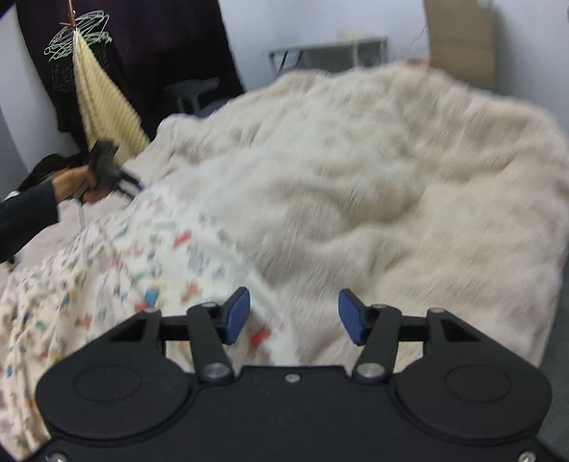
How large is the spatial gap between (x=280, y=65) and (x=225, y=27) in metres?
0.666

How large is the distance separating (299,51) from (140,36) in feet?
4.835

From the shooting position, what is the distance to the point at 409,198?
1.226ft

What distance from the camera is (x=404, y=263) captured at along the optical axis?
0.929 ft

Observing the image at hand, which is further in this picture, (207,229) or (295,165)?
(295,165)

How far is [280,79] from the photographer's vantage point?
1237 millimetres

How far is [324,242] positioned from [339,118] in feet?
1.060

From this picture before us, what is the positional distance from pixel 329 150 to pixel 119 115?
1505mm

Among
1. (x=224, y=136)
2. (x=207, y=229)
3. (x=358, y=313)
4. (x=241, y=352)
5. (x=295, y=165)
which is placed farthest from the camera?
(x=224, y=136)

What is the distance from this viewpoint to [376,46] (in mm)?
1541

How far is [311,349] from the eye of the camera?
0.200 meters

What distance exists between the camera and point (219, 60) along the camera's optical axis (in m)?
1.923

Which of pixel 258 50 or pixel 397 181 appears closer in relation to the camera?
pixel 397 181

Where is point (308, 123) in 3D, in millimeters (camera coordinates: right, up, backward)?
(30, 220, -498)

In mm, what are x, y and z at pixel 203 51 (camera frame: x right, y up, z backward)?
(-774, 1547, -1765)

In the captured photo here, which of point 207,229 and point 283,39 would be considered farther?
point 283,39

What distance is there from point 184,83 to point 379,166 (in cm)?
165.2

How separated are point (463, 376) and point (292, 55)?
2701 mm

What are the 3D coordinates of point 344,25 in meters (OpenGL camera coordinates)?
(0.413, 1.706, -1.647)

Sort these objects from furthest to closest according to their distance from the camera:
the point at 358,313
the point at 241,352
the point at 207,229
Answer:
1. the point at 207,229
2. the point at 241,352
3. the point at 358,313

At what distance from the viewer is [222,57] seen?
193.1 cm

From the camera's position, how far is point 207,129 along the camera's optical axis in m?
0.774

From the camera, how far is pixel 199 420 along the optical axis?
0.039 m
